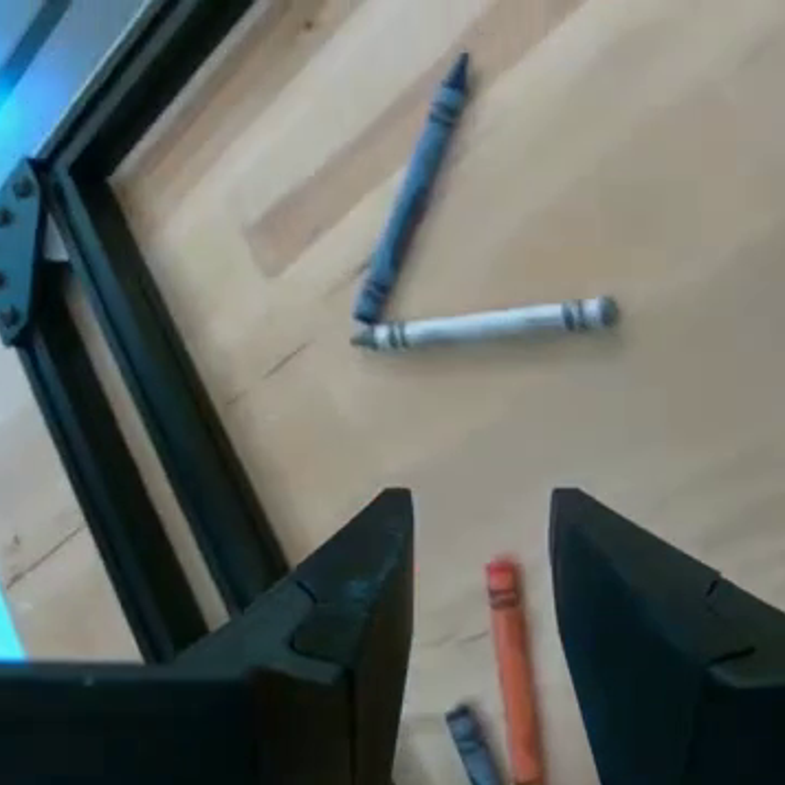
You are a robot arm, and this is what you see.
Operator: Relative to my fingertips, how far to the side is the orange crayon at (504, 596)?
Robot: 1.5 centimeters to the right
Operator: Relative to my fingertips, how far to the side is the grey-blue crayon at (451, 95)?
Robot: 0.2 centimeters to the left
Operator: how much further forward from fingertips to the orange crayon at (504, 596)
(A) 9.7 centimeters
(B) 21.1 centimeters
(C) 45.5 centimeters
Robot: (A) 9.7 centimeters
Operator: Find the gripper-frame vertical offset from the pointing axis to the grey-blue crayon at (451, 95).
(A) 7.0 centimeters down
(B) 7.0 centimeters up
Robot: (B) 7.0 centimeters up
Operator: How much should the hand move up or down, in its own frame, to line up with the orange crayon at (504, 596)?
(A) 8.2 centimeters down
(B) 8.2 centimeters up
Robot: (A) 8.2 centimeters down
